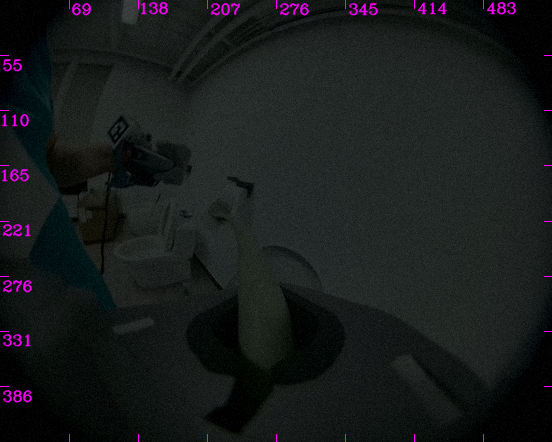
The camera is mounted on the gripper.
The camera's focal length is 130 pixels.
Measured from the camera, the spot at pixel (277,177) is seventy centimetres away.
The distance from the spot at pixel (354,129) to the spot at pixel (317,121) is eighteen centimetres.
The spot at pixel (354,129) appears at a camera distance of forty-four centimetres.
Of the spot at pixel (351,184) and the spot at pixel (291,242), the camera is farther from the spot at pixel (291,242).
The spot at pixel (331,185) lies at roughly fifty-three centimetres from the camera.
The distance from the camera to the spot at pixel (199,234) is one hundred twenty-six centimetres.
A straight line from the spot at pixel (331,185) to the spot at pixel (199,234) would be one hundred thirty centimetres long.
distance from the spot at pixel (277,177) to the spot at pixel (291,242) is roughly thirty-six centimetres
